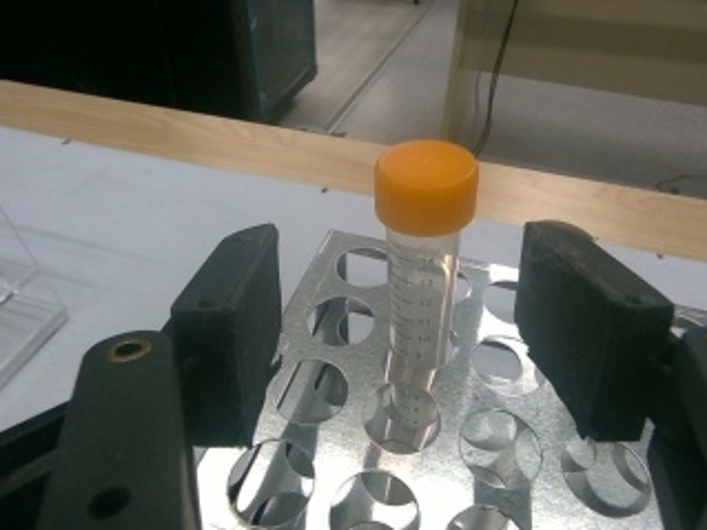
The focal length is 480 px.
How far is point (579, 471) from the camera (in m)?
0.106
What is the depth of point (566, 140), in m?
1.769
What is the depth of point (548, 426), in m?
0.114
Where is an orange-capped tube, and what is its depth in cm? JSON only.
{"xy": [426, 169], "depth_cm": 9.7}
